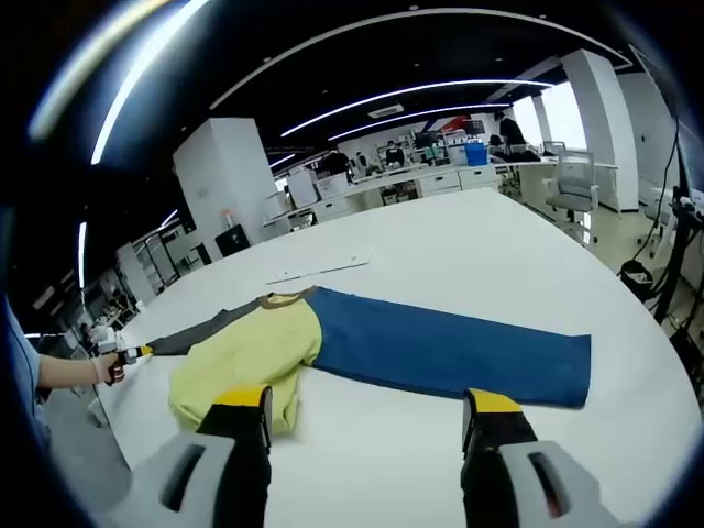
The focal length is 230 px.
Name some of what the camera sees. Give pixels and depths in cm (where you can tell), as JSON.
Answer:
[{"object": "white table", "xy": [440, 237], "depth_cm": 50.9}, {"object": "office chair", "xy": [567, 182]}, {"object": "grey sleeve", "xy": [204, 328], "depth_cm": 46.7}, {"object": "thin white strip", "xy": [319, 267], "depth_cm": 56.2}, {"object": "long blue sleeve", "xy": [451, 347], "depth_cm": 22.6}]

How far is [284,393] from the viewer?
219 millimetres

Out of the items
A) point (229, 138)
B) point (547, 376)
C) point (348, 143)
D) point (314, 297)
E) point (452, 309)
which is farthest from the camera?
point (348, 143)

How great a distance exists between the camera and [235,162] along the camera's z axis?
243.6 cm

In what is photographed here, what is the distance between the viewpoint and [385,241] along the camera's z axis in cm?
58.9

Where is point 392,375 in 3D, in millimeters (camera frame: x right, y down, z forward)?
(28, 93, 218)

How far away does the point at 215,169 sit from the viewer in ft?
7.505

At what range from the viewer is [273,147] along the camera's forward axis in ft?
14.940

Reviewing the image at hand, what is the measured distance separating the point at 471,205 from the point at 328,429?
0.740 m

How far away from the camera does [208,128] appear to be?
2.004m

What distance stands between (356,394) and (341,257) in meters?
0.405

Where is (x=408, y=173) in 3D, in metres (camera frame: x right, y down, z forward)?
(0.579, -1.428, 2.761)

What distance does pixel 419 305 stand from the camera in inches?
12.32

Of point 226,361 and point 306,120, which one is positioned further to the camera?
point 306,120

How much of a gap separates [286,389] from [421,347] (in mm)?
155

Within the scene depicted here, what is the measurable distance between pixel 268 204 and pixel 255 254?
6.103ft

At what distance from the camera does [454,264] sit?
0.381 meters

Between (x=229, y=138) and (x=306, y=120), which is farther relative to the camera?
(x=306, y=120)
